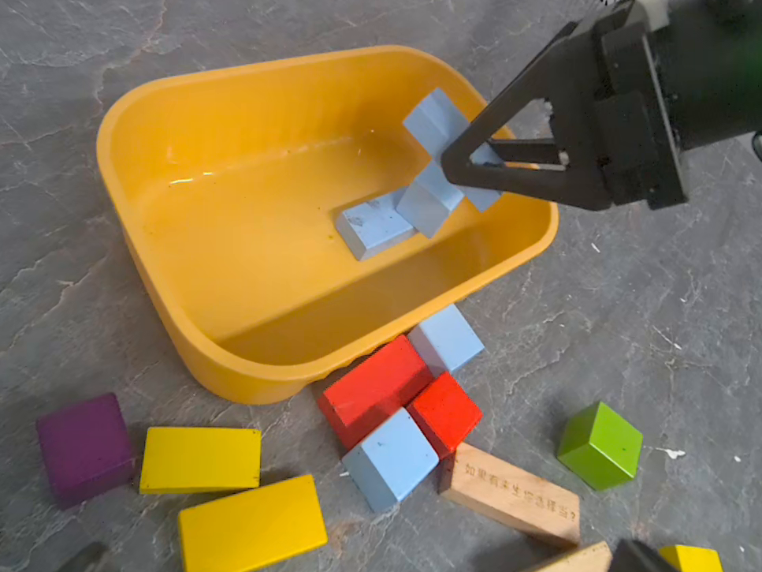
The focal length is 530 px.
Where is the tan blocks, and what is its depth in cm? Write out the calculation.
Position in the image: (511, 497)
Edges: (502, 523), (526, 471)
Size in the image = √((526 − 502)² + (523 − 471)²) = 57 px
Real size ≈ 2.8 cm
Distance = focal length × real size / size in the image = 530 × 2.8 / 57 = 26.0 cm
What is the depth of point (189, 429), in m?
0.238
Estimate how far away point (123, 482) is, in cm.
22.3
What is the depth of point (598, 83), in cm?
20.3
